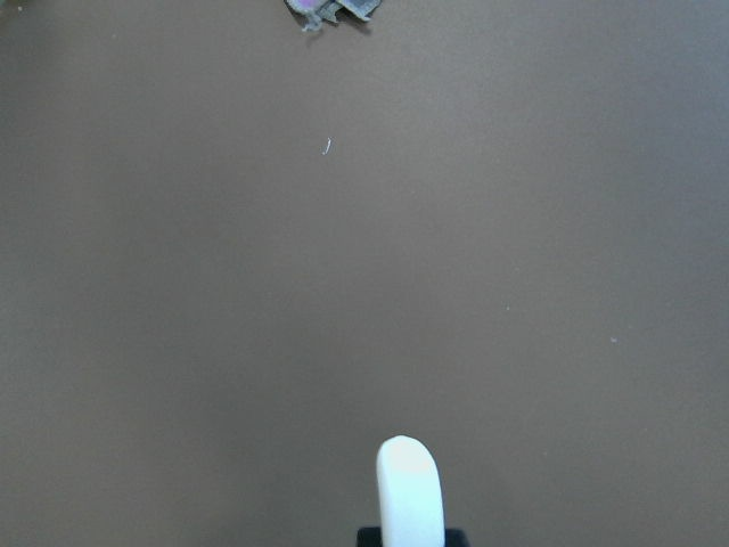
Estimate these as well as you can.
- Looking at this photo, what's the depth of the surface at 322,276 (cm)? Reply in plain English.
- The z-distance from the camera to the surface at 322,276 is 31.4cm.
- How far is the surface at 644,122 from where the picture was taken (cm)? Reply in plain English.
- The photo places the surface at 644,122 at a depth of 29.0cm.
- Depth check: is the surface at 56,491 in front of the surface at 570,519 from the camera's point of view?
- No
- How far is the surface at 180,370 from where the picture was taken (cm)? Reply in plain English.
- The estimated depth of the surface at 180,370 from the camera is 32.3cm.
- How far does the surface at 56,491 sit from the surface at 471,179 (cm)? Reply in plain English.
- Going straight from the surface at 471,179 to the surface at 56,491 covers 31.9cm.
- Give an estimate of the distance between the surface at 644,122 and the surface at 518,94. In cm, please. Reply in plain English.
- The direct distance between the surface at 644,122 and the surface at 518,94 works out to 7.0cm.
